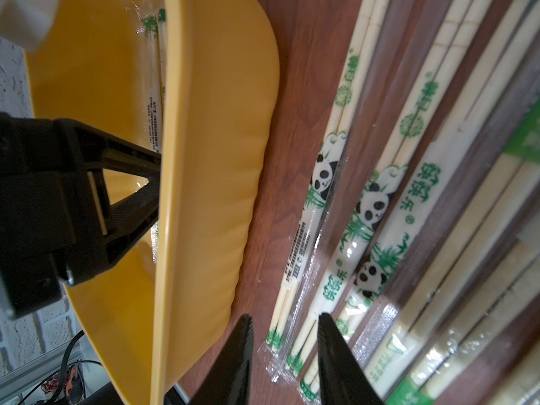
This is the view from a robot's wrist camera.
Operator: Would the gripper have to move left or right to meet the shallow yellow tray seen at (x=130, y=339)?
Robot: Should be left.
Operator: what's the forward distance to the shallow yellow tray from the fingertips along the gripper's pointing direction
Robot: Something like 1.8 in.
